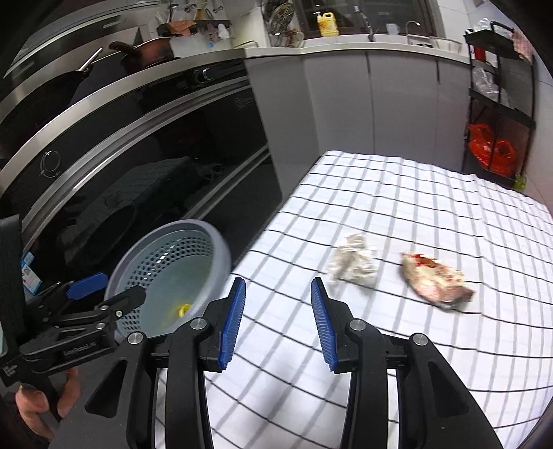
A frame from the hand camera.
Query: What is the distance between the camera and the spot at pixel x=234, y=148?
Result: 652 mm, roughly.
Query: Depth of the spot at pixel x=234, y=363 from the viewer?
Result: That's 206 mm.
Query: What's the distance from my viewpoint to the spot at pixel x=326, y=81?
Result: It's 890 mm away.
Query: Say how much deeper the spot at pixel x=310, y=219 sits than the spot at pixel x=251, y=367.
Result: The spot at pixel x=310, y=219 sits 148 mm further back.
Query: In this image, which is closer: the spot at pixel x=103, y=285 or the spot at pixel x=151, y=318?
Result: That's the spot at pixel x=103, y=285.
Query: Calculate the distance from the spot at pixel x=151, y=318 to the spot at pixel x=326, y=81.
Result: Somewhere around 1244 mm.
